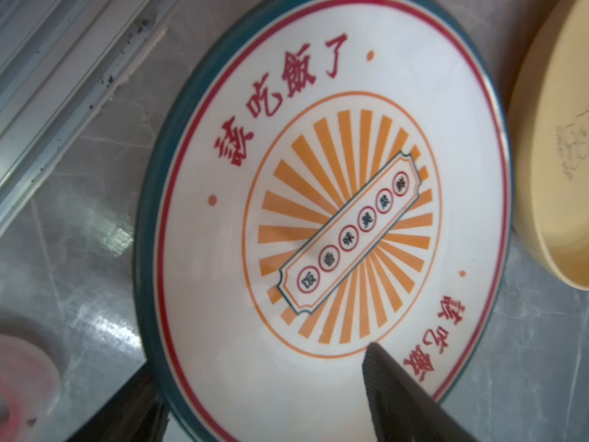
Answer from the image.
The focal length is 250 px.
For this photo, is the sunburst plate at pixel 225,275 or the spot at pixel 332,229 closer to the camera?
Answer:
sunburst plate at pixel 225,275
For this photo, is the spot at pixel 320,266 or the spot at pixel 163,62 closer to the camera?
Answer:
spot at pixel 163,62
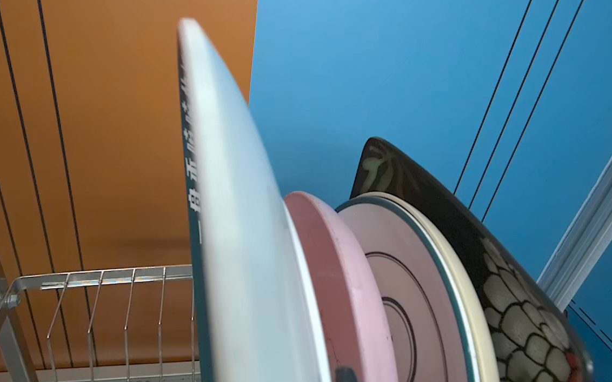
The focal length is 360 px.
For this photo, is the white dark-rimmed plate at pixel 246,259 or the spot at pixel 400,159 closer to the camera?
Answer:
white dark-rimmed plate at pixel 246,259
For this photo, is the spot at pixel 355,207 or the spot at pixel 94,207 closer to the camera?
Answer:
spot at pixel 355,207
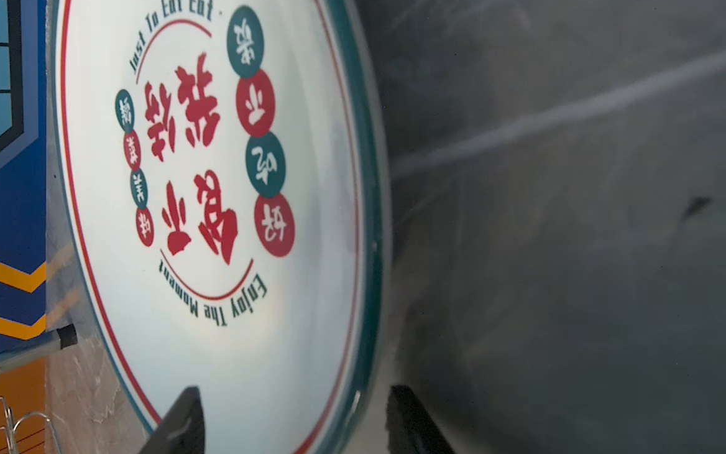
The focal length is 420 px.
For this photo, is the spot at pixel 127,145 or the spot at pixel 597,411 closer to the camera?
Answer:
spot at pixel 597,411
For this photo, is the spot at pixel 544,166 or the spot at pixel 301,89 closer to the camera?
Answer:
spot at pixel 544,166
